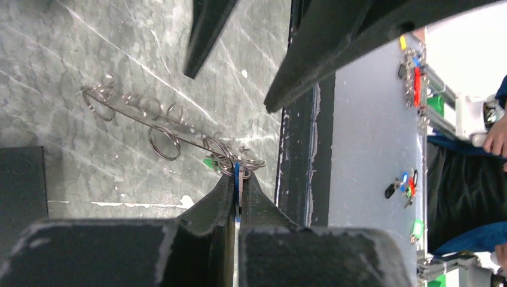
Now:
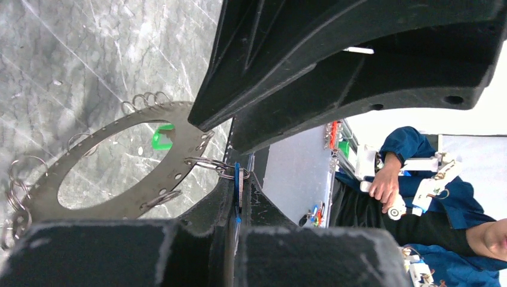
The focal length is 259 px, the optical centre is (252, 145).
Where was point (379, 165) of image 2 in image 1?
[492, 118]
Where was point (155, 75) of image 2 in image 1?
hidden
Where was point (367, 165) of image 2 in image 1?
[473, 121]
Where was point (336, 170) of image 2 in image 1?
[429, 132]
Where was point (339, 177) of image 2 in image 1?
[435, 141]
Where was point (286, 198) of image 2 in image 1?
[363, 167]
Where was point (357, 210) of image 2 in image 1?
[466, 175]
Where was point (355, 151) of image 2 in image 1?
[452, 106]
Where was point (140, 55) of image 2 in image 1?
[177, 38]
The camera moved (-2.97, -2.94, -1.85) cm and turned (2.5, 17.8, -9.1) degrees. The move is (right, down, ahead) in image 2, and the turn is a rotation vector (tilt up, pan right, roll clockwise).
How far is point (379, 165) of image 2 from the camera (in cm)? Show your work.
Match in image 1: (492, 118)
Lens distortion: small
Corrected for the turn = (492, 118) rotated by (-2.5, -17.8, 9.1) degrees = (373, 159)
Disparity in x = 373 - 379 = -6 px, too small to triangulate
Depth by eye ≈ 104.5 cm
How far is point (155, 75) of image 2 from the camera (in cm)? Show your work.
Match in image 1: hidden, so can't triangulate
Depth by eye ≈ 28.5 cm
